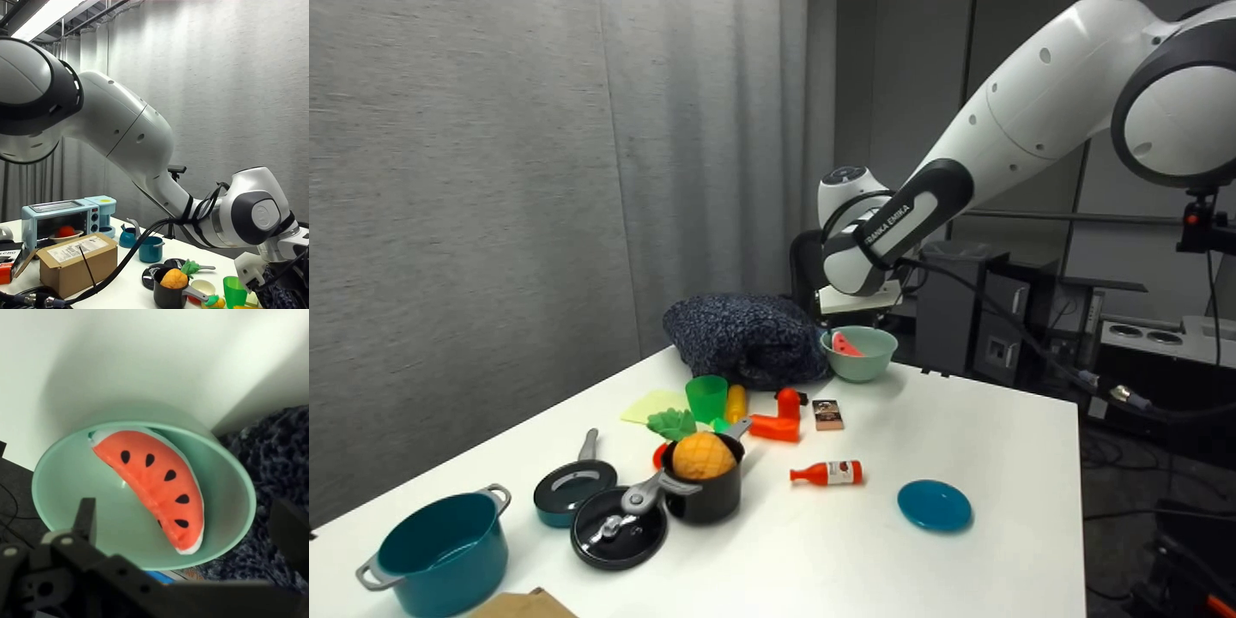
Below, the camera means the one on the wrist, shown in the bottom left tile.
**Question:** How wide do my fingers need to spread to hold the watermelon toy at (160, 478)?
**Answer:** 2.0 inches.

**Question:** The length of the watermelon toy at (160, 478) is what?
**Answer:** 4.3 inches.

